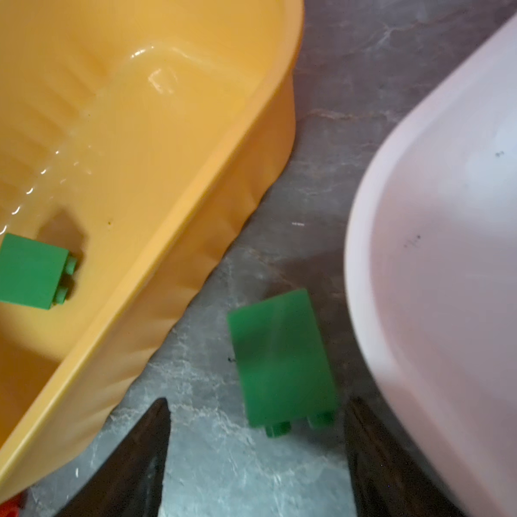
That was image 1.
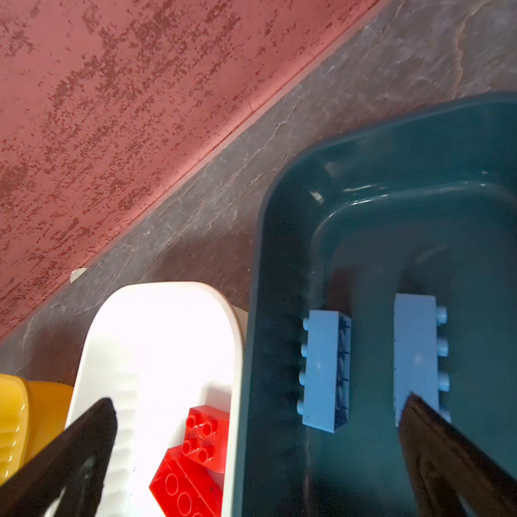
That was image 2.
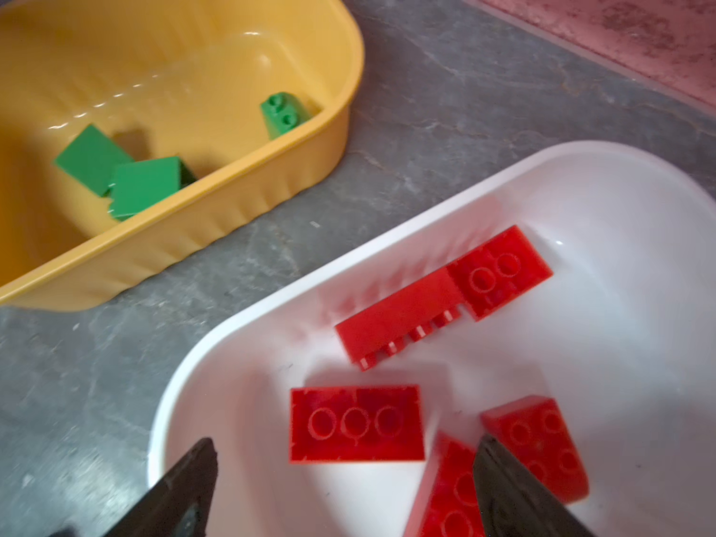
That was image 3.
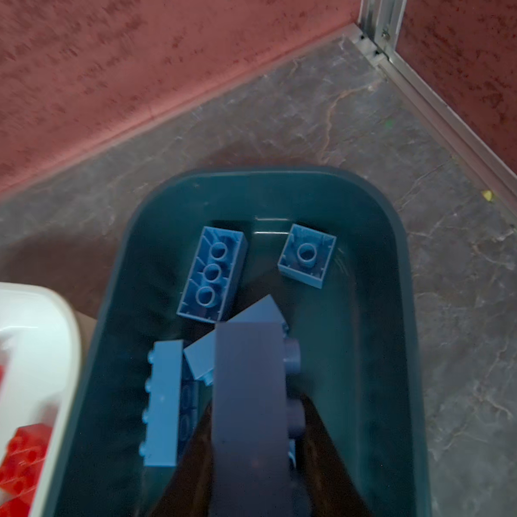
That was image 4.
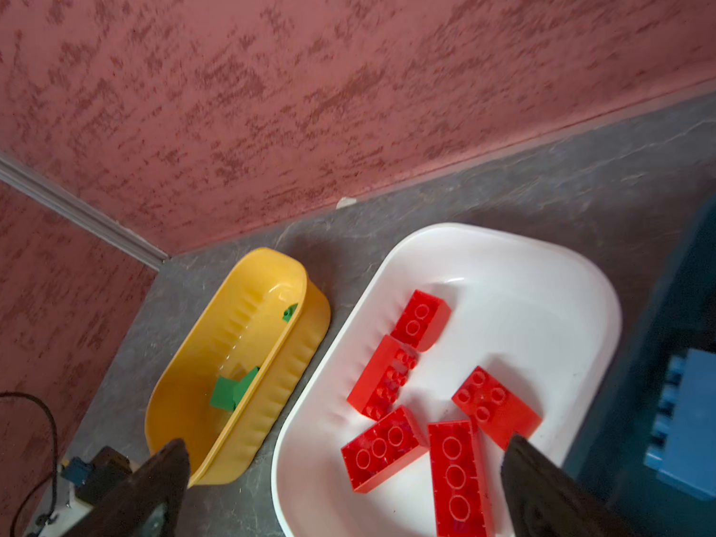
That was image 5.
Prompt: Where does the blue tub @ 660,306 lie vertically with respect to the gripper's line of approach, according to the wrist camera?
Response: Up by 4 millimetres

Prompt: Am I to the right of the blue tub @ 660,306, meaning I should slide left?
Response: No

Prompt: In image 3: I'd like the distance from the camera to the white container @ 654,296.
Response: 158 millimetres

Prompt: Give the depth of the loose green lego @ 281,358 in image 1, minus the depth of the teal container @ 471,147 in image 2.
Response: -60 millimetres

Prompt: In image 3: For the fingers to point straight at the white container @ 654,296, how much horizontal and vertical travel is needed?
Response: Right by 158 millimetres and up by 8 millimetres

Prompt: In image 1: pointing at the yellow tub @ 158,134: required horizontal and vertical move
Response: Left by 55 millimetres and up by 67 millimetres

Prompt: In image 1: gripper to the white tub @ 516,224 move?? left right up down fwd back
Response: Right by 105 millimetres, up by 45 millimetres and forward by 43 millimetres

